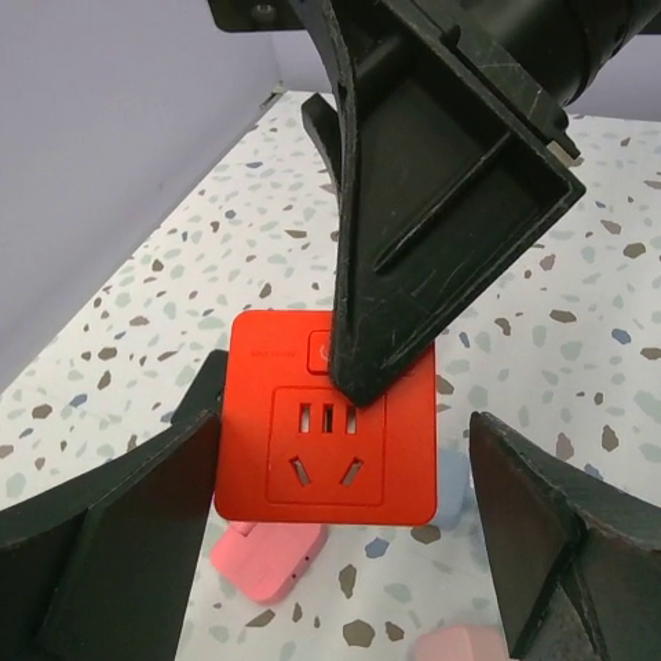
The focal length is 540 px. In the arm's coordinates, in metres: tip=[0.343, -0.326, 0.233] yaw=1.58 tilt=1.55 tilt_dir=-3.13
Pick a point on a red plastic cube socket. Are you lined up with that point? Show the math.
Red plastic cube socket: at (305, 457)
Where the gripper would land if it went straight down: (344, 423)
Error right in the image ≈ -0.010 m
Error up in the image ≈ -0.011 m
Image right, in the arm's axes = (cos(yaw), sin(yaw)) = (cos(1.58), sin(1.58)) = (-0.009, 1.000)
Image up, in the arm's axes = (-sin(yaw), cos(yaw)) = (-1.000, -0.009)
Move = error right × image right + error up × image up = -0.010 × (-0.009, 1.000) + (-0.011) × (-1.000, -0.009) = (0.011, -0.010) m
Goal = tip + move = (0.343, -0.326) + (0.011, -0.010) = (0.354, -0.336) m
Length of the move = √(0.011² + (-0.010)²) = 0.015 m
Lined up (within 0.02 m)? 0.015 < 0.02, so yes
